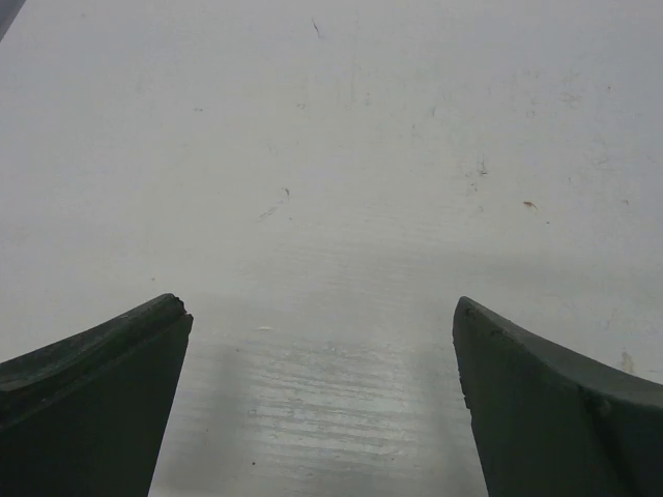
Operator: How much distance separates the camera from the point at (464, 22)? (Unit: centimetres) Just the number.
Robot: 27.1
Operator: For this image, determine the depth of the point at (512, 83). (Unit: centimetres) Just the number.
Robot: 24.7
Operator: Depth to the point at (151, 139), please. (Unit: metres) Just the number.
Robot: 0.237
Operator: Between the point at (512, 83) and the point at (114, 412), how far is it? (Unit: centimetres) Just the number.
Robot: 24.6
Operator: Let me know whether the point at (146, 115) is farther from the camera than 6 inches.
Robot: Yes.
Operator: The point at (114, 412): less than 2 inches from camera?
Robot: No.
